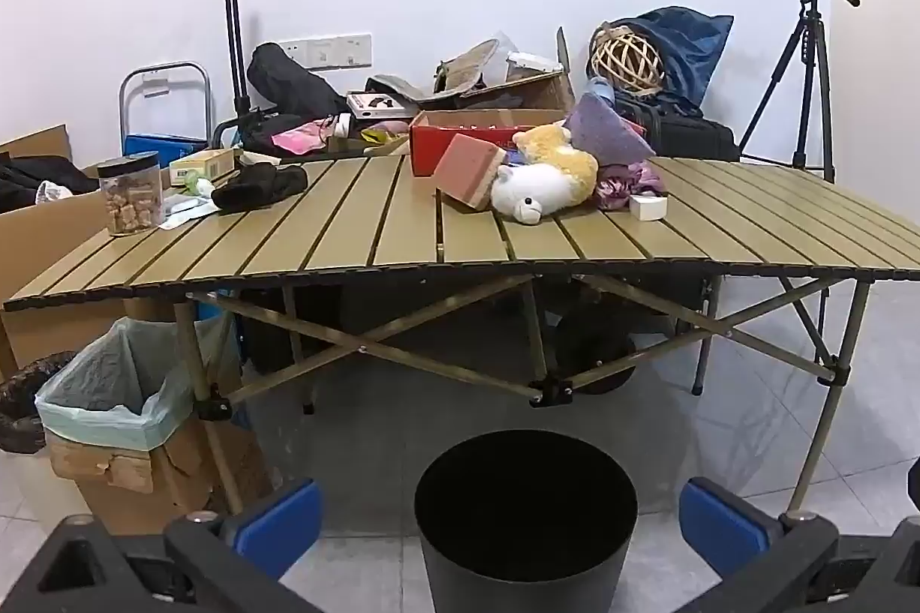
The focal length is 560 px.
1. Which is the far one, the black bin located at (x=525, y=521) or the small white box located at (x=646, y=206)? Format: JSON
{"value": "black bin"}
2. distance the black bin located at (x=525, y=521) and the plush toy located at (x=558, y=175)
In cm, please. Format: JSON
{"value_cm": 41}
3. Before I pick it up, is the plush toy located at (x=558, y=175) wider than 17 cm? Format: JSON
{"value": false}
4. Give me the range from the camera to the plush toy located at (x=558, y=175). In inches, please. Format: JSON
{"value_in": 22}
